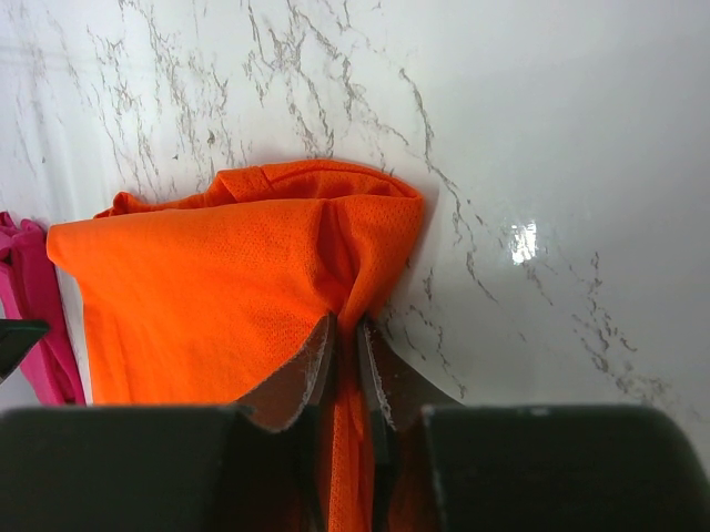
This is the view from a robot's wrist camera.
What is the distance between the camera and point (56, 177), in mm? About 376 mm.
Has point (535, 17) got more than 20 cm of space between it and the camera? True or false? False.
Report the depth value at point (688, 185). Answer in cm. About 9 cm.
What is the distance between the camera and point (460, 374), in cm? About 13 cm.
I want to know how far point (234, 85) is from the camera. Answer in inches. About 7 in.
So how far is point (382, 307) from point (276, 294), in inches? About 2 in.
